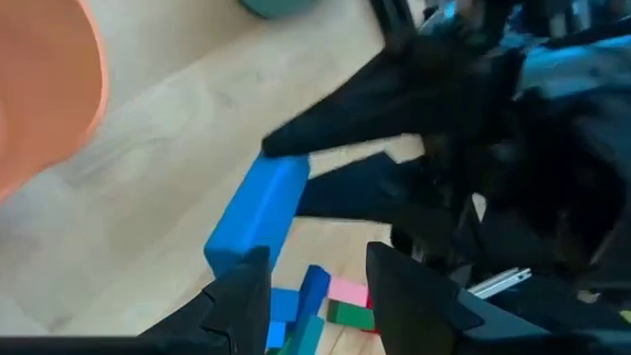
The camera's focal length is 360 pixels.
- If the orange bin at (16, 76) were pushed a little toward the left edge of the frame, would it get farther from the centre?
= yes
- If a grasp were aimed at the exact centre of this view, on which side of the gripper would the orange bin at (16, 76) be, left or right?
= left
